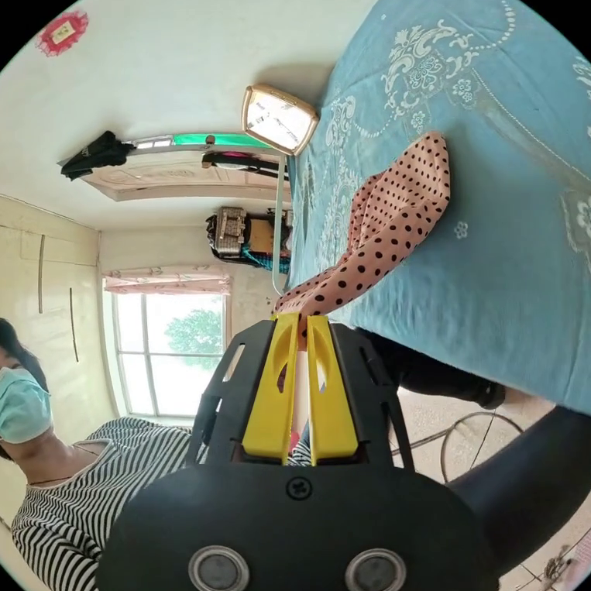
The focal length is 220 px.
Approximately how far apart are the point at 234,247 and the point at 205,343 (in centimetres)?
207.3

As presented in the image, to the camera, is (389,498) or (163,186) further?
(163,186)

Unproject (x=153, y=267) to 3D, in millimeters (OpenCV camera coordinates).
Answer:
(-2440, -539, 3317)

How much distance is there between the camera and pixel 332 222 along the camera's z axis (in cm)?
76.1

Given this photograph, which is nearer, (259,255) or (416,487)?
(416,487)

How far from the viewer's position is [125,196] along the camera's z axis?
2075mm

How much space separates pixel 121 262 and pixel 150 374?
2.265 m

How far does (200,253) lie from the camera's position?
3.451 meters

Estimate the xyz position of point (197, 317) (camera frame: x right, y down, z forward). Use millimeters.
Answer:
(-1774, 372, 3712)

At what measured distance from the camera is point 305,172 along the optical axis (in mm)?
1100

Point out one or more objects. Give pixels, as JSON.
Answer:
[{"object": "person", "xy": [73, 501]}, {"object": "blue cloth", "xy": [530, 199]}, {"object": "window", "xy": [170, 353]}]

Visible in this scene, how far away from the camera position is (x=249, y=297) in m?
3.653

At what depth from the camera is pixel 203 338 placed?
12.470ft

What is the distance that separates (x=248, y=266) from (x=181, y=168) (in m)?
2.092

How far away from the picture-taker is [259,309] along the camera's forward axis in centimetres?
371.6

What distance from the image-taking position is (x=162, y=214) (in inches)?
109.87

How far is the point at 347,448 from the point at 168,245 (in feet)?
13.301

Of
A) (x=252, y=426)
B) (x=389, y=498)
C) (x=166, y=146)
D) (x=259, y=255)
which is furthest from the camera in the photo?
(x=259, y=255)
